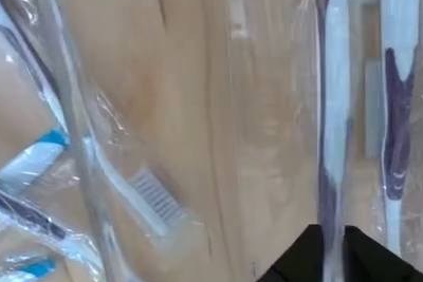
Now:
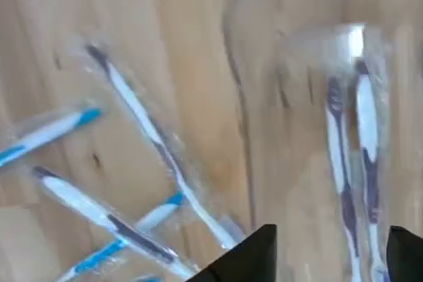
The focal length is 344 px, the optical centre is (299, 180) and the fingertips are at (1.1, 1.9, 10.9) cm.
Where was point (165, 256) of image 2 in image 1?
[53, 229]
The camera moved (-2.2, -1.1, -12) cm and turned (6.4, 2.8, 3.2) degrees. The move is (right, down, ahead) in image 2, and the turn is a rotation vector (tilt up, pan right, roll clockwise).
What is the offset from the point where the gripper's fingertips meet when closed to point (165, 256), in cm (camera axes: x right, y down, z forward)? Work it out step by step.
Match in image 1: (53, 229)
Lens distortion: small
Without the rotation = (53, 229) rotated by (-6.4, -2.8, -3.2) degrees = (24, 287)
Parallax in x = 24 - 165 = -141 px
Pixels from centre = 24 - 299 = -275 px
Depth = (focal length × move right - pixels from centre × move ahead) / parallax = (344 × (-2.2) - (-275) × (-12)) / (-141) = (-756.8 - 3300) / (-141) = -4056.8 / (-141) = 28.8 cm
Right of the camera = (x - centre x) × depth / focal length = (165 - 299) × 28.8 / 344 = -11.2 cm
Down from the camera = (y - centre y) × depth / focal length = (256 - 180) × 28.8 / 344 = 6.4 cm
From the fingertips = (right, down, depth) - fingertips = (-11.2, 6.4, 28.8) - (1.1, 1.9, 10.9) = (-12.3, 4.5, 17.9) cm
Between the fingers? no
